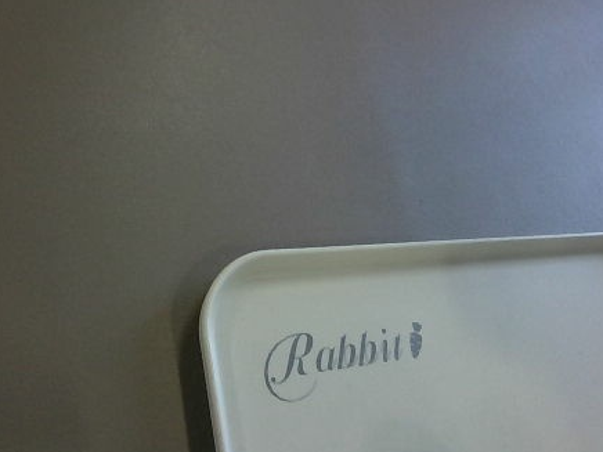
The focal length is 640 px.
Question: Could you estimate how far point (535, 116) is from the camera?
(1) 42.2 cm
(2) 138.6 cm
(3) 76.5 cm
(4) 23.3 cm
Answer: (1) 42.2 cm

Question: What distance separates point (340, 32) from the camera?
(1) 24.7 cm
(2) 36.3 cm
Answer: (2) 36.3 cm

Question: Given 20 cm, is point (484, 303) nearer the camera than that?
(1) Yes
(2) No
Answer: (2) No

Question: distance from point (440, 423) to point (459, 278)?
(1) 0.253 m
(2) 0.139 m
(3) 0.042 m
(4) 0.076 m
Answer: (4) 0.076 m

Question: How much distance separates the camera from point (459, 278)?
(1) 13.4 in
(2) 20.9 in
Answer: (1) 13.4 in

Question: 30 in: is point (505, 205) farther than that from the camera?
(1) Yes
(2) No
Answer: (2) No

